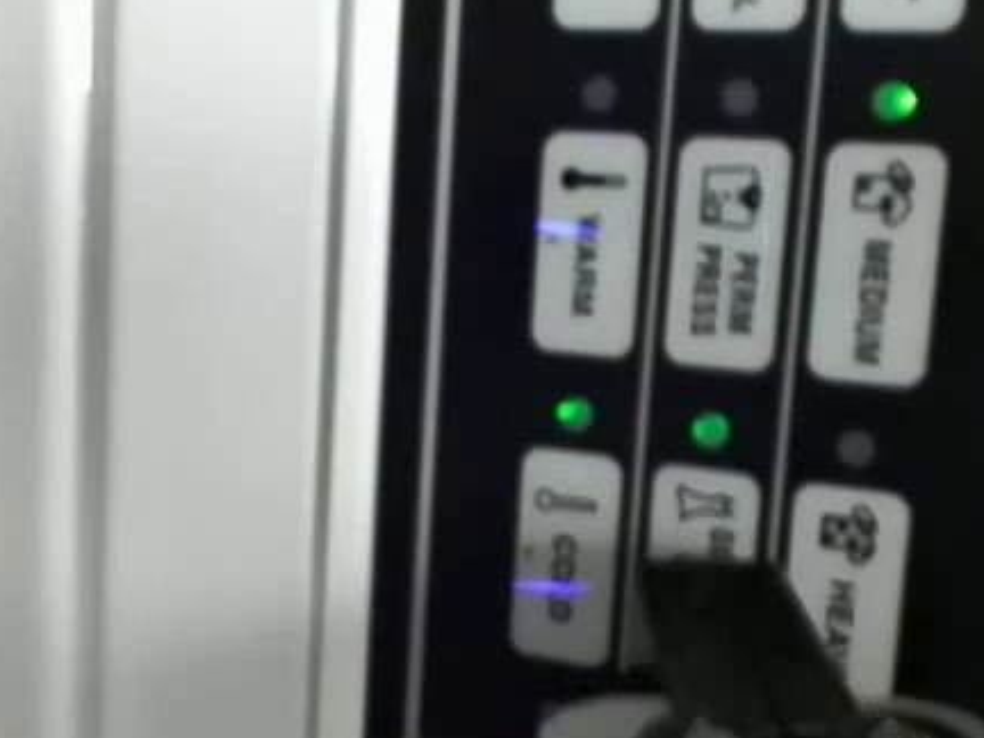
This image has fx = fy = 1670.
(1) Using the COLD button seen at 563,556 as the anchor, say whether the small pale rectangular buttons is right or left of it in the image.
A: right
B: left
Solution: A
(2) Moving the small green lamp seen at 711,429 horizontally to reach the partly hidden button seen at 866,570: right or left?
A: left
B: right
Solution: B
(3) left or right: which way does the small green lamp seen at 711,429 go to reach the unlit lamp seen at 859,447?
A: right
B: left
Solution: A
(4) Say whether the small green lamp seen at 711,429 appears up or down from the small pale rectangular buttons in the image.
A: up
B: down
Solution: B
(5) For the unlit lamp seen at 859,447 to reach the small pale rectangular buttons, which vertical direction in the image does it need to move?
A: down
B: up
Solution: B
